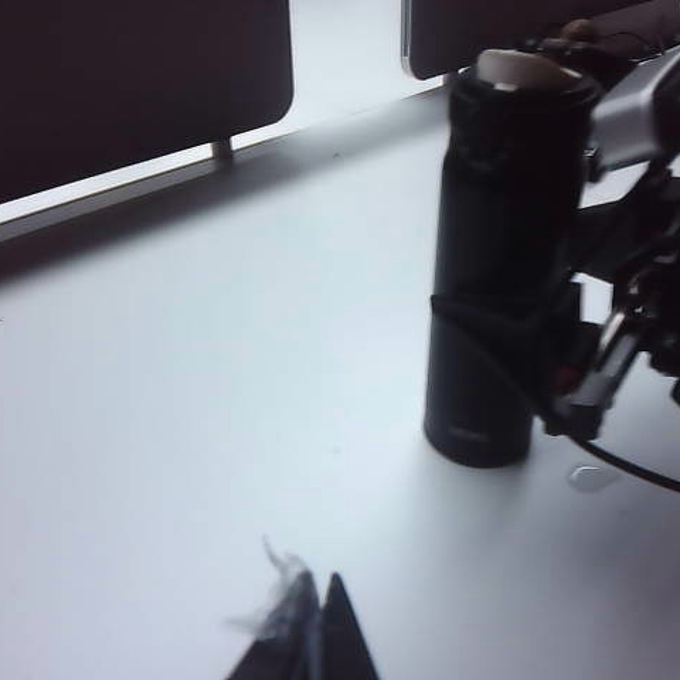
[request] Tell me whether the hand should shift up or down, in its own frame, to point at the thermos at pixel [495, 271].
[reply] Down
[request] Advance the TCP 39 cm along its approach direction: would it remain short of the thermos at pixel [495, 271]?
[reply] Nope
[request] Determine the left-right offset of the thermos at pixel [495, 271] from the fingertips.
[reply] Right by 60 mm
